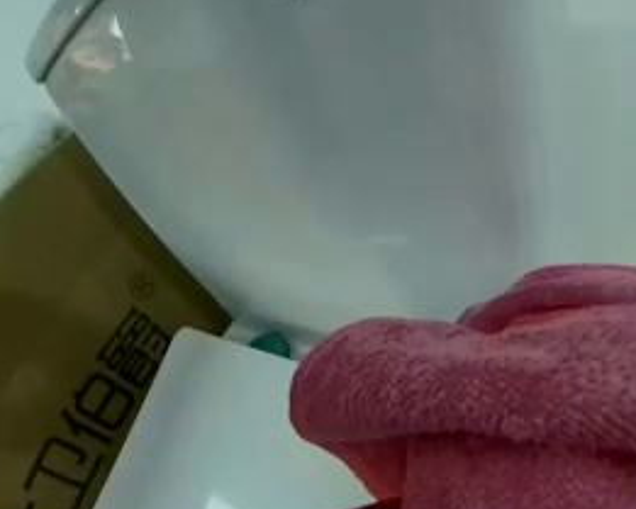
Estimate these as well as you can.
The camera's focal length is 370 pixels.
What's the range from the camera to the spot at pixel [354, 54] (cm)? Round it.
I'd estimate 12 cm.
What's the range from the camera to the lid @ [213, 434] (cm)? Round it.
I'd estimate 30 cm.
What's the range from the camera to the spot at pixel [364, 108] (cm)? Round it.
I'd estimate 14 cm.
